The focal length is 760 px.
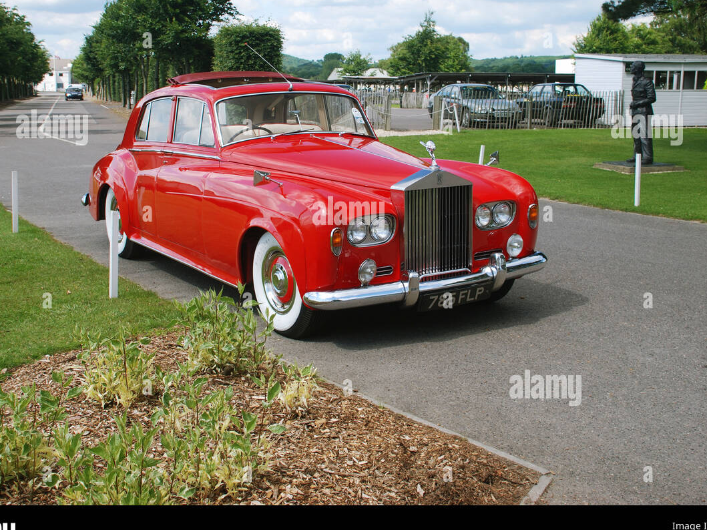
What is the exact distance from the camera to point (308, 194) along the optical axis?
18.0 ft

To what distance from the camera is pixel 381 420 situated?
4267mm

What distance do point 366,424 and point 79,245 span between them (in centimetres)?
641

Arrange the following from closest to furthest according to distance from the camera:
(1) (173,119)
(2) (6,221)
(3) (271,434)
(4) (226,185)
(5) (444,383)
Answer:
(3) (271,434)
(5) (444,383)
(4) (226,185)
(1) (173,119)
(2) (6,221)

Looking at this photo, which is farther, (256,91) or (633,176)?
(633,176)

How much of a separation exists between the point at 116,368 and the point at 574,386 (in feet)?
9.40

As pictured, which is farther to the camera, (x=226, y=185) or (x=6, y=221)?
(x=6, y=221)

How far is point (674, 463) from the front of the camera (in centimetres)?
386

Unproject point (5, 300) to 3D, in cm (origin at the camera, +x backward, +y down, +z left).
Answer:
(-664, 31, 306)

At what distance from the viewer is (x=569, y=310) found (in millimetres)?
6705

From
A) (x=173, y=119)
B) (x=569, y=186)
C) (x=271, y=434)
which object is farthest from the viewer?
(x=569, y=186)

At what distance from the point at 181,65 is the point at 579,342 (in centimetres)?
4016

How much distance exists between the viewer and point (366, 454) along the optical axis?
3.85 meters

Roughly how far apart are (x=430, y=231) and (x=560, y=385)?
1.55 m

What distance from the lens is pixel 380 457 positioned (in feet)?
12.5

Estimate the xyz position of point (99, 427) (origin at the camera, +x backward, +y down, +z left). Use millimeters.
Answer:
(-4116, 881, 1379)

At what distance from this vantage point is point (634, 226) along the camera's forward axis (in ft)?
35.8

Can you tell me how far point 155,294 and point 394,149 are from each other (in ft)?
8.44

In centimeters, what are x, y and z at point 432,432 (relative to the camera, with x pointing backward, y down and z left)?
(-414, 91, -43)

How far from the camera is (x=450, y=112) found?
3183 cm

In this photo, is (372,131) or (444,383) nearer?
(444,383)

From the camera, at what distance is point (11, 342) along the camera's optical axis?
5.47 m

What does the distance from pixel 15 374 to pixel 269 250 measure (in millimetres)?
2022
